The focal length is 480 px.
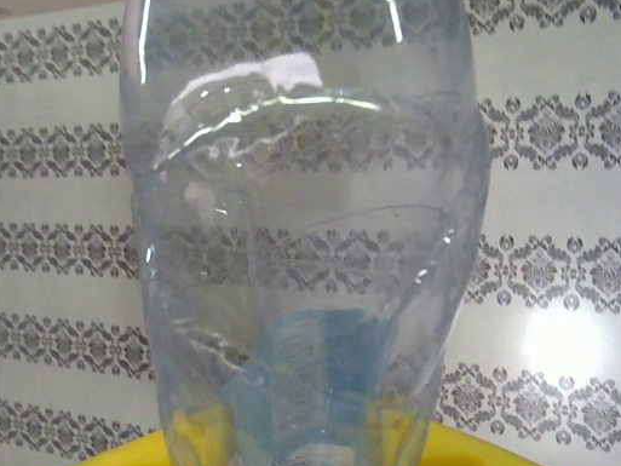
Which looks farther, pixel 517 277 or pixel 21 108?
pixel 21 108

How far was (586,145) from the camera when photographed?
461 millimetres

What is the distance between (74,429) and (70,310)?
0.564 feet

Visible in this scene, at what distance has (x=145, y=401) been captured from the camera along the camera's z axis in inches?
24.15

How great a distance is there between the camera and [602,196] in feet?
1.502

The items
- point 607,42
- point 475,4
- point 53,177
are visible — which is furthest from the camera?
point 53,177

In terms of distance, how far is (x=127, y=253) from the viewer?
61.6 cm

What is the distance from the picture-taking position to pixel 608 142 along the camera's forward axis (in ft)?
1.494

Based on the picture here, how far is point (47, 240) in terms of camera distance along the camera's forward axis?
653 mm

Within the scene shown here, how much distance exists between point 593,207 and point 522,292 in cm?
10.2

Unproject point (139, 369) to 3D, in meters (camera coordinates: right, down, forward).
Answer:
(-0.227, 0.182, 0.615)

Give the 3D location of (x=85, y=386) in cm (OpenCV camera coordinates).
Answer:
(-31.6, 21.6, 64.2)

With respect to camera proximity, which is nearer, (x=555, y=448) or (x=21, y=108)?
(x=555, y=448)

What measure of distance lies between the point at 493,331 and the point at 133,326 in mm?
440

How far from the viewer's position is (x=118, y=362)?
2.049 ft

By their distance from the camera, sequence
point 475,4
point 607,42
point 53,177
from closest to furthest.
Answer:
point 607,42
point 475,4
point 53,177

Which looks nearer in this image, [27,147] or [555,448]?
[555,448]

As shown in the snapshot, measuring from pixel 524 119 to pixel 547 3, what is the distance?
0.358 feet

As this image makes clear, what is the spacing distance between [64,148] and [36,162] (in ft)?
0.176

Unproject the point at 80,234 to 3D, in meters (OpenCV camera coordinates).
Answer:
(-0.316, 0.002, 0.637)

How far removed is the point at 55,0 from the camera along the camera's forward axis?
64.2 centimetres

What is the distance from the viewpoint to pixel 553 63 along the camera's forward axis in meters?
0.469

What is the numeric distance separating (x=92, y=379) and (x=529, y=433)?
0.547m
